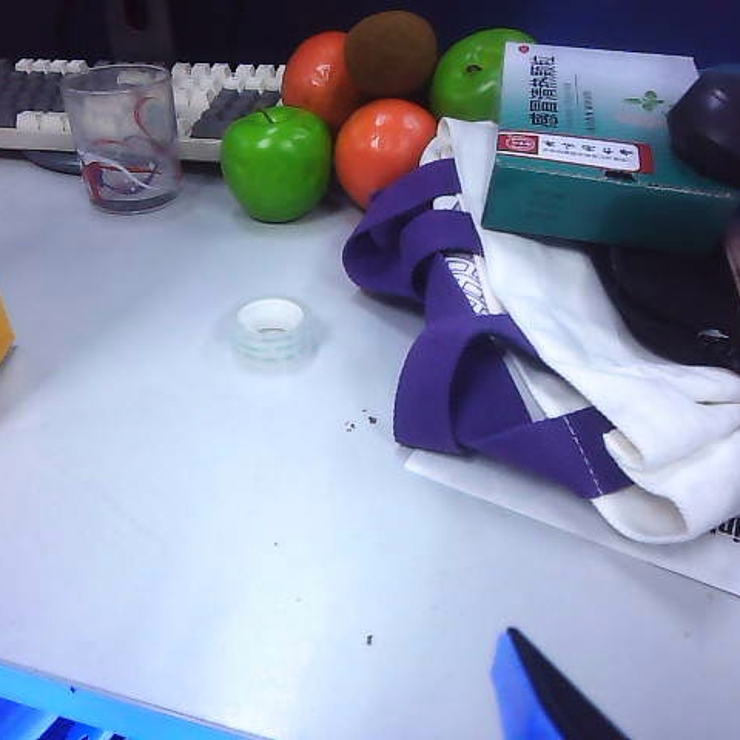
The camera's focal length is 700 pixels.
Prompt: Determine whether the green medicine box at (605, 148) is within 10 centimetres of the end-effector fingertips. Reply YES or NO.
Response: NO

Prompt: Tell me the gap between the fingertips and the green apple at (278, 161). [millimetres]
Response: Approximately 415 millimetres

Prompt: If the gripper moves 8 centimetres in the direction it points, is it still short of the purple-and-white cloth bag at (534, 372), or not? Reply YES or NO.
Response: YES

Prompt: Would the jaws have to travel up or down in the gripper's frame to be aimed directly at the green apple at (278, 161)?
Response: Down

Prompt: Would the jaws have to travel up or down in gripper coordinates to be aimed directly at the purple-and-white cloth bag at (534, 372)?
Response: Down

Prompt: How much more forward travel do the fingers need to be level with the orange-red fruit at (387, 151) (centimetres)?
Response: Approximately 41.0 centimetres

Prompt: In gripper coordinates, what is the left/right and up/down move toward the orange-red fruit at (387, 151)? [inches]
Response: Right: 2.4 inches, then down: 1.5 inches

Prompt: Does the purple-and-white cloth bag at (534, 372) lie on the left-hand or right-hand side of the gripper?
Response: Right

